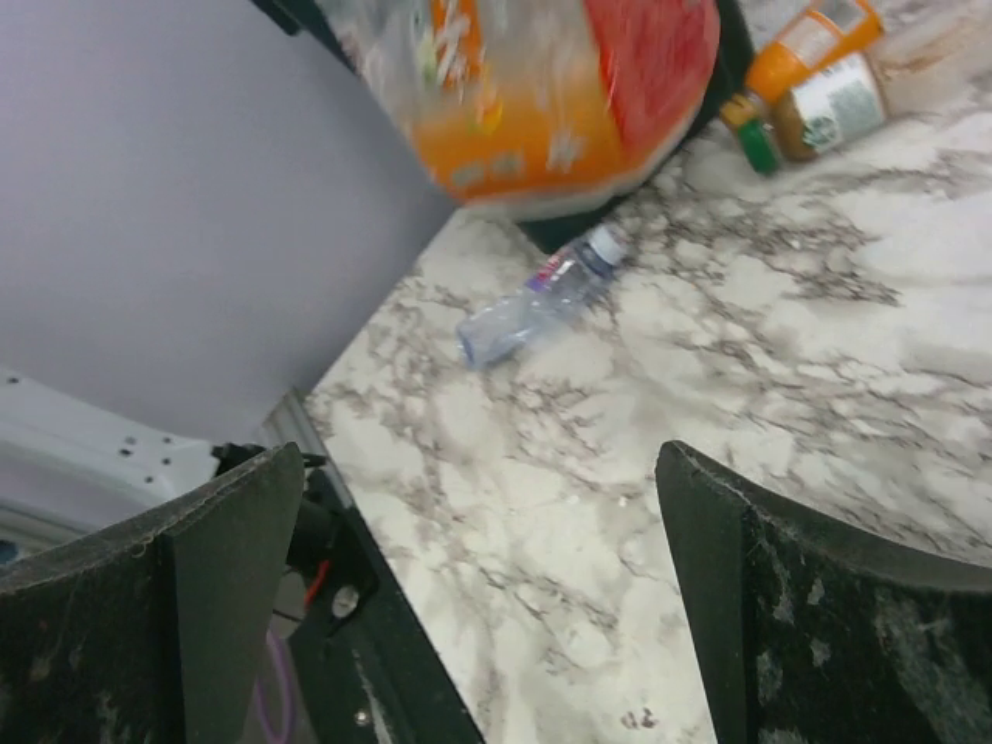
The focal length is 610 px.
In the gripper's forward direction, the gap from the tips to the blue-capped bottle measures 12.9 inches.
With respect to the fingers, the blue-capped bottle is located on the right.
